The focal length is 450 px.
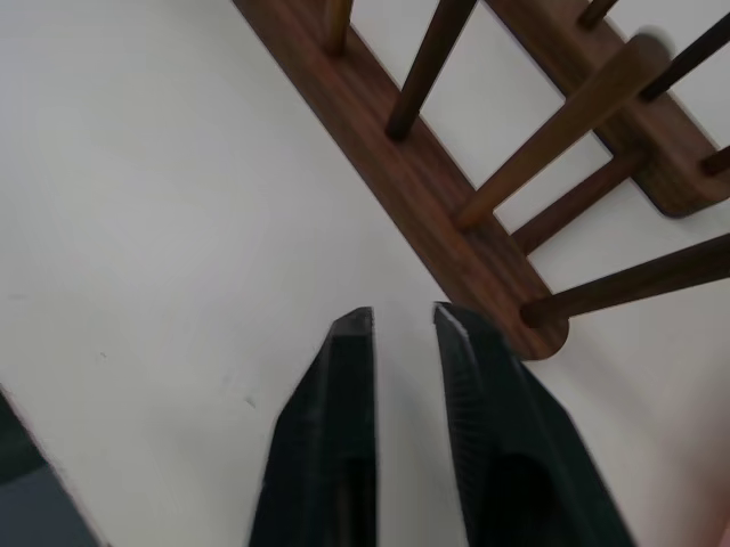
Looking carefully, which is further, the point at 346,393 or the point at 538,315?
the point at 538,315

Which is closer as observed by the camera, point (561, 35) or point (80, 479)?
point (80, 479)

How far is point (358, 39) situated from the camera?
0.527ft

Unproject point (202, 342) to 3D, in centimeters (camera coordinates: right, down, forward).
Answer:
(-4.9, 2.1, 13.9)

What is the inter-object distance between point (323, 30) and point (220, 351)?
115 mm

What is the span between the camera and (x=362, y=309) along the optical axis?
4.00 inches

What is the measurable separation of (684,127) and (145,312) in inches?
8.41

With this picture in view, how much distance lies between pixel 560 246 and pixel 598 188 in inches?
1.24

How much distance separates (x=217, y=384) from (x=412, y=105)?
103mm

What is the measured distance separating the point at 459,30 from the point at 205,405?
0.124 metres

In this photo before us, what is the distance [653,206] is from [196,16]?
20.0cm

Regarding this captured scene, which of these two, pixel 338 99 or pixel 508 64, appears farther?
pixel 508 64

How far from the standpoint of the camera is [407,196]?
149 mm

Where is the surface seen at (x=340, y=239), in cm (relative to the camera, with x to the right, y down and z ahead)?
(-0.7, -1.2, 15.9)

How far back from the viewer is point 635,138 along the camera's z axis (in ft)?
0.591

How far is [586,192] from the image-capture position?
0.177 metres

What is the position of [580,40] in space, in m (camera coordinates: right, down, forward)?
(0.089, -0.094, 0.180)

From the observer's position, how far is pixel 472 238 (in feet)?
0.487

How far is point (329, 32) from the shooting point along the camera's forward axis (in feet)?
0.490

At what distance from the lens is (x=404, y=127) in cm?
14.6

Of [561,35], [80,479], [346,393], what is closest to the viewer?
[346,393]

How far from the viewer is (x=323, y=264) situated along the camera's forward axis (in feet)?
0.508

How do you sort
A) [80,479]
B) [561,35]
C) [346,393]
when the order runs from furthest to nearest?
[561,35] > [80,479] > [346,393]
